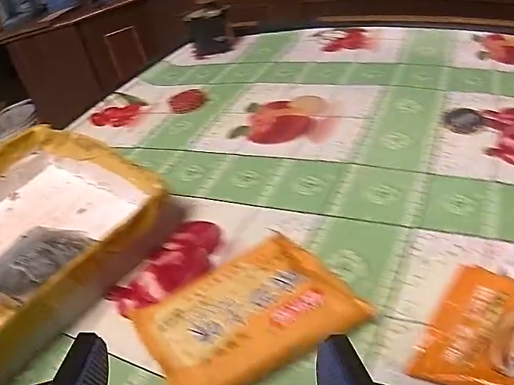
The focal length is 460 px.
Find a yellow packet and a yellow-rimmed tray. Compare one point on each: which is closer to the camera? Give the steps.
Yellow packet: pixel (250, 323), depth ≈ 21.1 cm
Yellow-rimmed tray: pixel (78, 285), depth ≈ 25.9 cm
Depths: 21.1 < 25.9
Answer: yellow packet
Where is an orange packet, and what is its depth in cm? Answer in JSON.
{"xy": [509, 345], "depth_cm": 16.8}
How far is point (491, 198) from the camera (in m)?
0.254
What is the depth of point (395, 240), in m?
0.252
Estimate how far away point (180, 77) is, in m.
0.542
